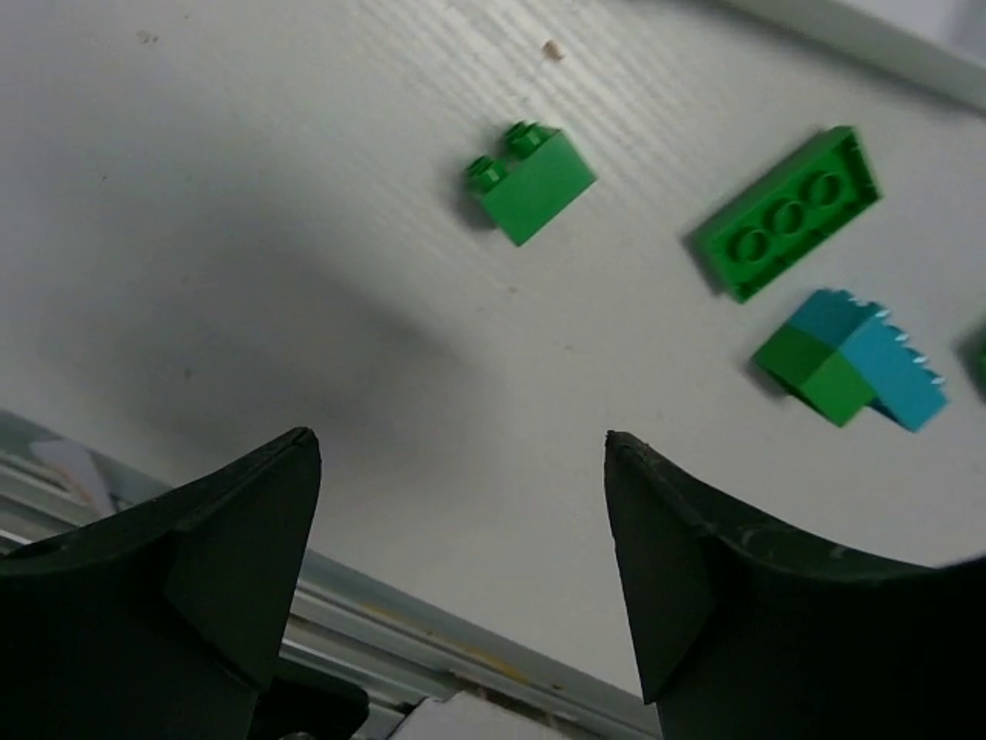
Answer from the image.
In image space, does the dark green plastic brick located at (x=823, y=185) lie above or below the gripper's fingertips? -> In the image, the dark green plastic brick located at (x=823, y=185) is above the gripper's fingertips.
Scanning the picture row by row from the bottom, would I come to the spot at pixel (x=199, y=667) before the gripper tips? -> Yes.
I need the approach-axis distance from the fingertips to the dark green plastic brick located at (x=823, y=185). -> 11.4 centimetres ahead.
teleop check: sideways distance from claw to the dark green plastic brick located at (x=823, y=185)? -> Looks like 13.1 centimetres to the right.
